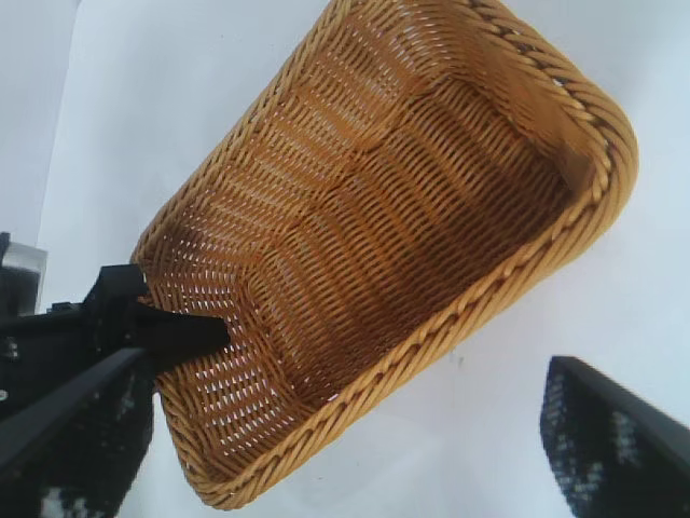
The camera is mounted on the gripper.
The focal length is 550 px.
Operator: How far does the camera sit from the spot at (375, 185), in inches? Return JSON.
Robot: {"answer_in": 14.6}
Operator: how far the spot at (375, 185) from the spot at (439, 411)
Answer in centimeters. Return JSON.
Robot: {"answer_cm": 15.0}
